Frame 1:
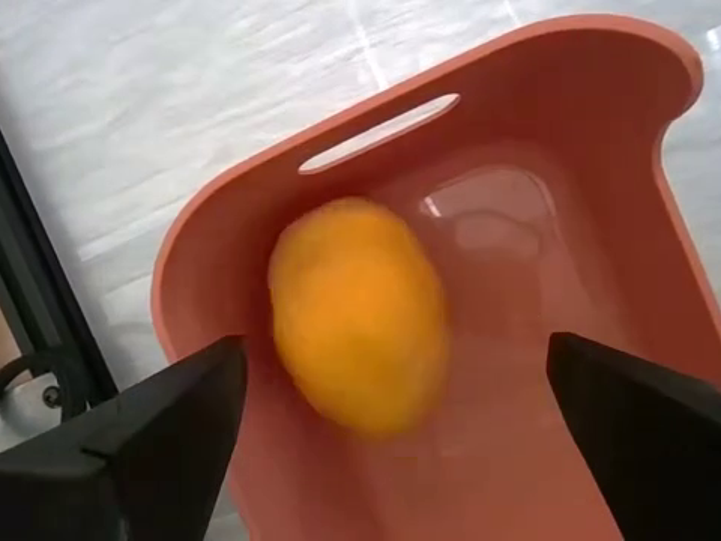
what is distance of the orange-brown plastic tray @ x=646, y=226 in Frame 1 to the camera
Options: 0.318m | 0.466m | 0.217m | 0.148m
0.148m

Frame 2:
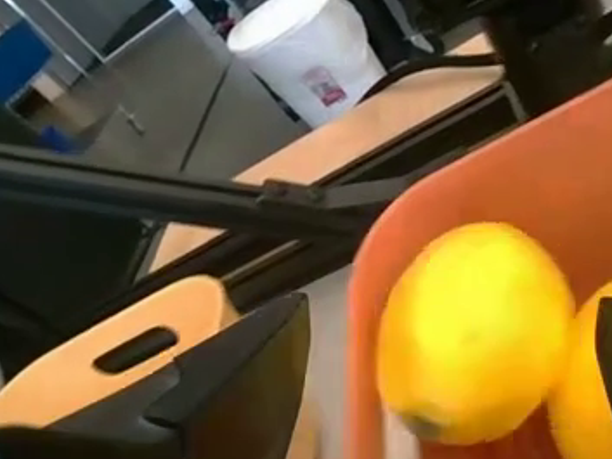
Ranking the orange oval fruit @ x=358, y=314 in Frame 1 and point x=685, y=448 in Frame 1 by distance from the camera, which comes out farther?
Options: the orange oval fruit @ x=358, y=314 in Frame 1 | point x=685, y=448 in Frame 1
the orange oval fruit @ x=358, y=314 in Frame 1

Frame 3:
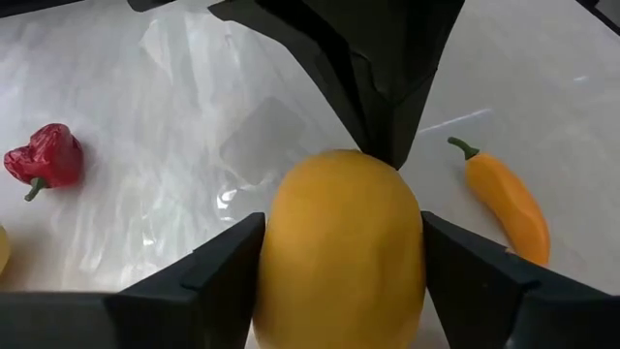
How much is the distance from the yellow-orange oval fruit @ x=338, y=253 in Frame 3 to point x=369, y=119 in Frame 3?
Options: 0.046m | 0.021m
0.046m

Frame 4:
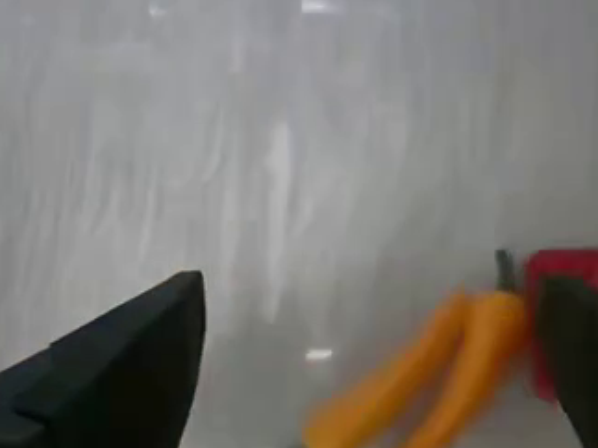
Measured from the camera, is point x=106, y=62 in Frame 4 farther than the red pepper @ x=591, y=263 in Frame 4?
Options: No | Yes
Yes

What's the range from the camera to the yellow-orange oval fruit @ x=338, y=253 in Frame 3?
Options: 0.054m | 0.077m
0.077m

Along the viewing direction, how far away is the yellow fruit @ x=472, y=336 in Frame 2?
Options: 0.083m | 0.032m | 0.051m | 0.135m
0.135m

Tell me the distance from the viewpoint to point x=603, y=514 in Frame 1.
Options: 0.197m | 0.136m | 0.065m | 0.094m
0.197m

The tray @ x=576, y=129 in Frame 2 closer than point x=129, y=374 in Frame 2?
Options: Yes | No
Yes

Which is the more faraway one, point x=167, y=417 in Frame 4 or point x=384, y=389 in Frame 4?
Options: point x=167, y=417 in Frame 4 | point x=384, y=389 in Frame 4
point x=384, y=389 in Frame 4

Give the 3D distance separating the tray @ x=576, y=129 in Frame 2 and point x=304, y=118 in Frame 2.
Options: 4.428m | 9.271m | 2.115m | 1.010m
2.115m

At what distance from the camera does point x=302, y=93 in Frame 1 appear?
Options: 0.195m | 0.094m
0.195m

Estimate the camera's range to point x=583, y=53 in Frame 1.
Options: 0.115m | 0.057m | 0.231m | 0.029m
0.115m

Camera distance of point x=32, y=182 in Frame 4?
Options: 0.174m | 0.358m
0.174m

